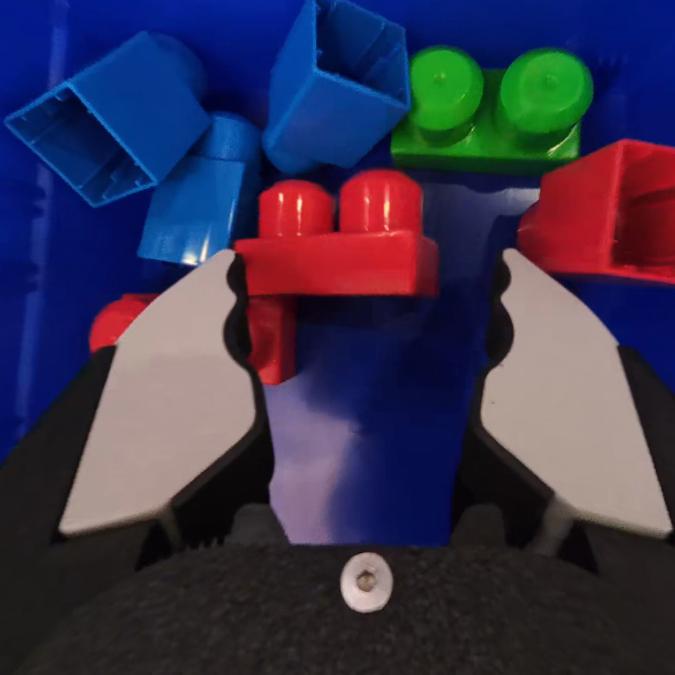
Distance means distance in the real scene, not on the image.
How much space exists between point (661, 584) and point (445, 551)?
2.7 cm

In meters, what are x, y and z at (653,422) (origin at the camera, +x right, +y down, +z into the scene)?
(0.053, 0.013, 0.070)

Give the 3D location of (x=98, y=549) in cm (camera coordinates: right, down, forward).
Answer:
(-3.0, 2.6, 6.3)

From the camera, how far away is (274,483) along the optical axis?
0.18m

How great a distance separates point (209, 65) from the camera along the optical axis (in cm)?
15.4

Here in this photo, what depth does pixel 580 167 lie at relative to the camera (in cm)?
10.1

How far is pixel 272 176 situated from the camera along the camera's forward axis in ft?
0.54

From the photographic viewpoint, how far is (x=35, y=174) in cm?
13.4

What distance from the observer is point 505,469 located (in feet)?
0.22

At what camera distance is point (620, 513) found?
60mm

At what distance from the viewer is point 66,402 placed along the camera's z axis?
82mm

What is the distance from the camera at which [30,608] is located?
58 mm

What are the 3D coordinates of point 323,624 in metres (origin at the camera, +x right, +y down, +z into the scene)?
(-0.001, 0.029, 0.051)
